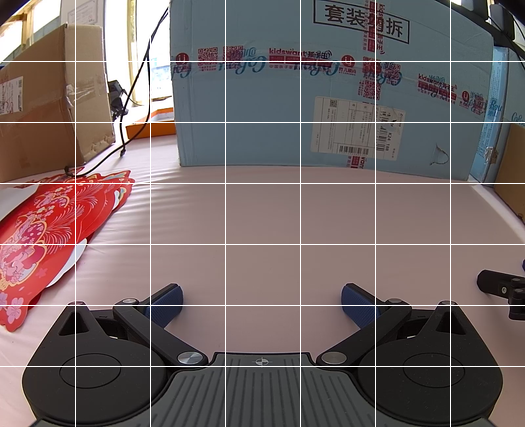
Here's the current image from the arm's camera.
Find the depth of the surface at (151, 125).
I'd estimate 445 mm.
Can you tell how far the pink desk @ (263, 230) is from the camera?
It's roughly 209 mm from the lens.
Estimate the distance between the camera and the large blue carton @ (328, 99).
Estimated at 265 mm.
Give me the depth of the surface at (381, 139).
It's about 292 mm away.
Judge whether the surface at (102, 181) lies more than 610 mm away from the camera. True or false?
False.
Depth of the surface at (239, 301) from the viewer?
The surface at (239, 301) sits about 151 mm away.
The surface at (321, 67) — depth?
I'd say 241 mm.
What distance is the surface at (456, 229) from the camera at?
Looks like 212 mm.
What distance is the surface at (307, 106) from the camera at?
Somewhere near 272 mm.
